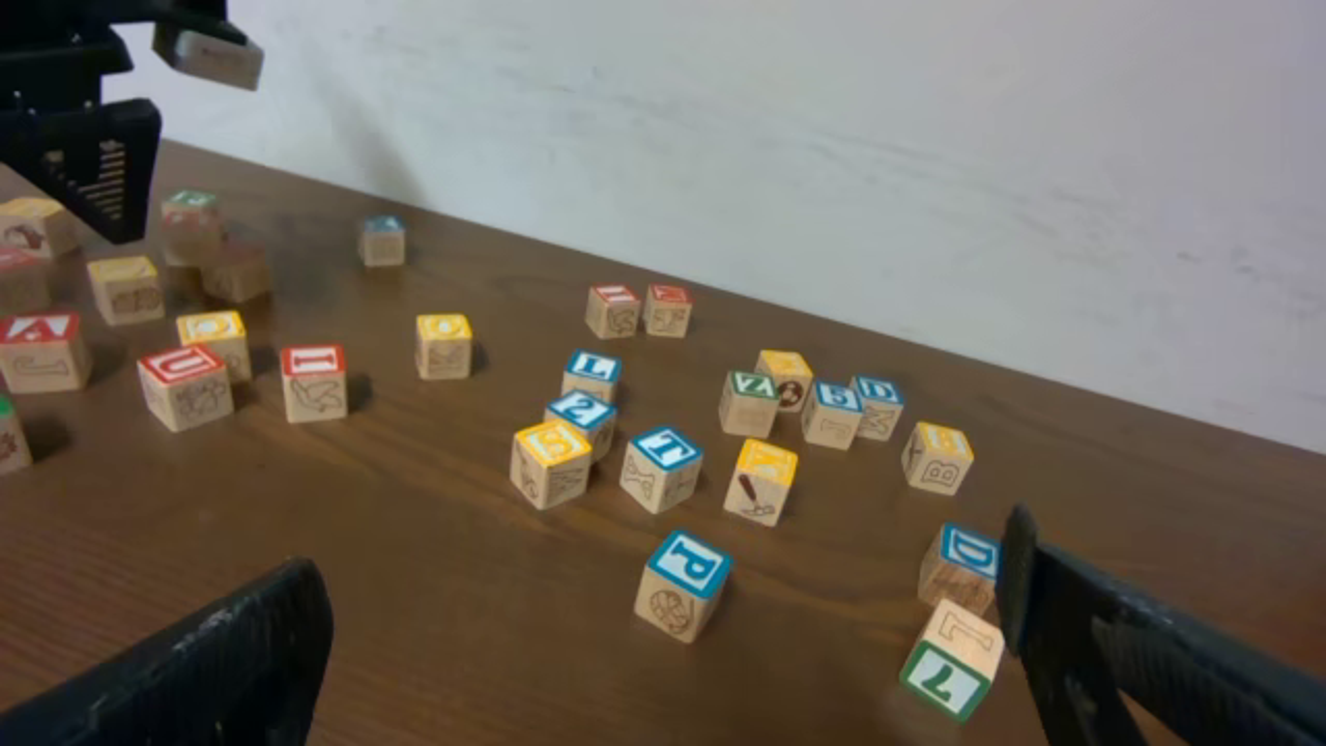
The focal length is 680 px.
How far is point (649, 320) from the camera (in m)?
0.517
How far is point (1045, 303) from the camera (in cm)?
57.2
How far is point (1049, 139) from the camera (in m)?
0.515
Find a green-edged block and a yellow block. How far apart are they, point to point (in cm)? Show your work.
Green-edged block: at (937, 674), depth ≈ 28.4 cm
Yellow block: at (771, 463), depth ≈ 36.1 cm
Offset across the image ≈ 9.8 cm
Depth offset = 36.1 − 28.4 = 7.7 cm
Distance = √(offset across the image² + depth offset²) = √(9.8² + 7.7²) = 12.5 cm
